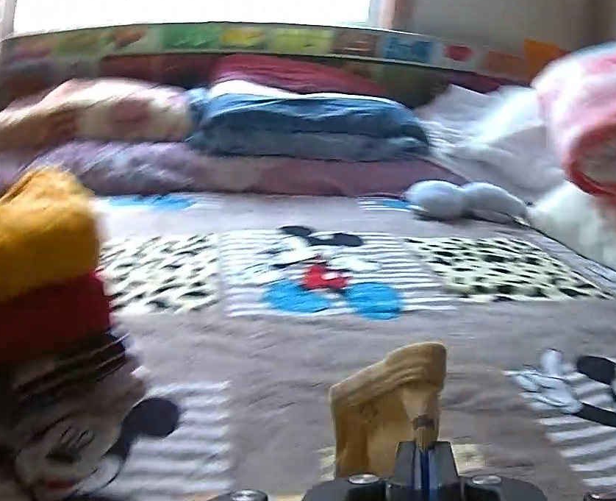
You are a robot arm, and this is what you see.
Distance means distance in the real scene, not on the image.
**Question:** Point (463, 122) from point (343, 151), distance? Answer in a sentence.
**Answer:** Point (463, 122) and point (343, 151) are 438 mm apart.

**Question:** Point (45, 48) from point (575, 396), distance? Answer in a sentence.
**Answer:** Point (45, 48) and point (575, 396) are 1617 mm apart.

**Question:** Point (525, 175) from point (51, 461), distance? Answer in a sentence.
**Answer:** Point (525, 175) and point (51, 461) are 1147 mm apart.

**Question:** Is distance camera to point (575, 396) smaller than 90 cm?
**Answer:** yes

